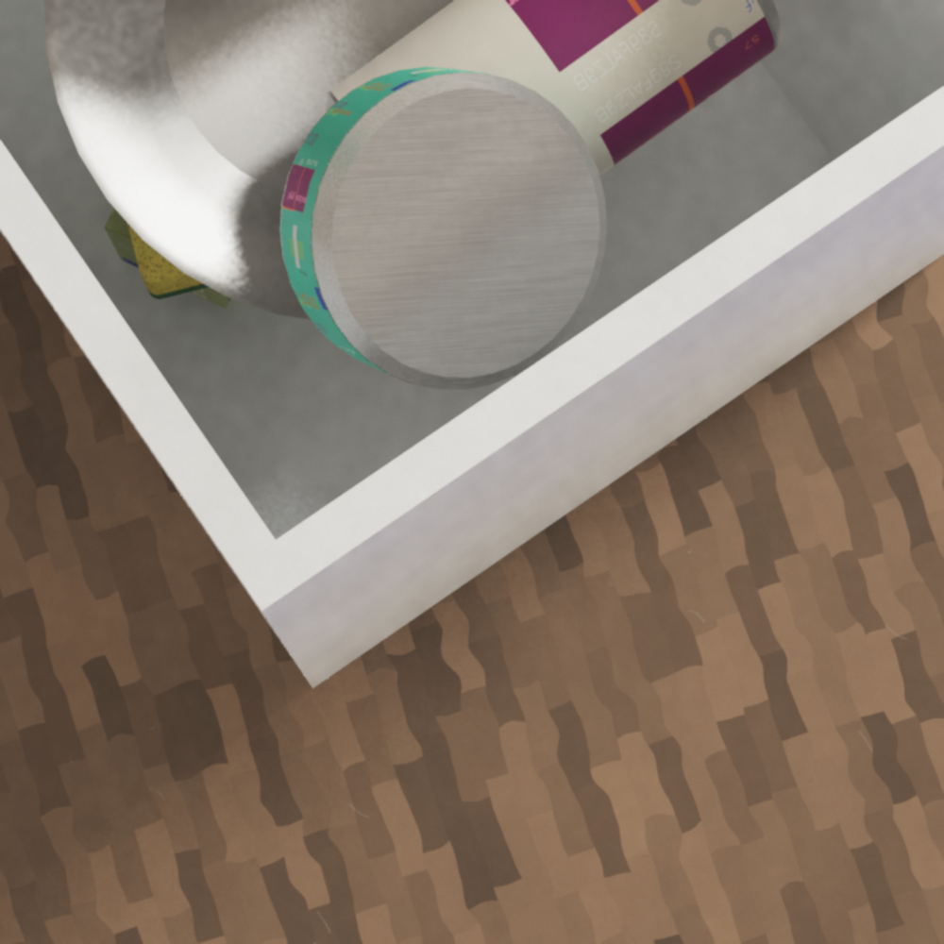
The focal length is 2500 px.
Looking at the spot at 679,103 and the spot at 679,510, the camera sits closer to the spot at 679,103.
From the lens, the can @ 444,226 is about 66.1 cm away.
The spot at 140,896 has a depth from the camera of 81.5 cm.
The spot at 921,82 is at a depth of 73.8 cm.
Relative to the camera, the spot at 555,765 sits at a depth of 82.3 cm.
